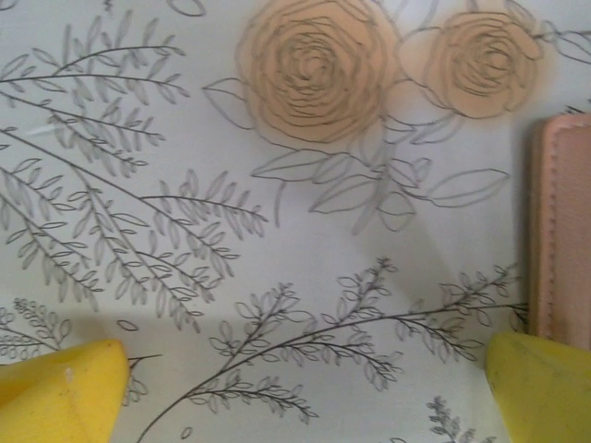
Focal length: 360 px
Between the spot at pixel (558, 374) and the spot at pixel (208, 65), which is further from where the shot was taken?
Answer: The spot at pixel (208, 65).
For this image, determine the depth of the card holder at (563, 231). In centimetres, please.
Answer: Roughly 8.8 cm.
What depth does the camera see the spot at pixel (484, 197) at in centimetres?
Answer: Roughly 9.1 cm.
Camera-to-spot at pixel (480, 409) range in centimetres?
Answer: Roughly 9.5 cm.
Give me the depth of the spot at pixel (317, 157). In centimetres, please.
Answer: Roughly 9.2 cm.
